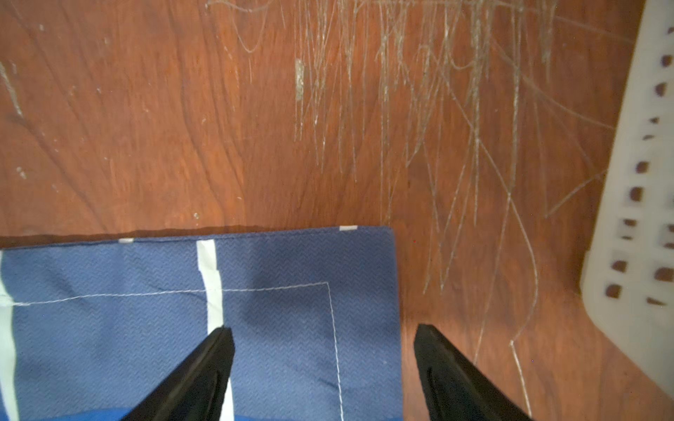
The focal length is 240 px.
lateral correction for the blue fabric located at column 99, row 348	left
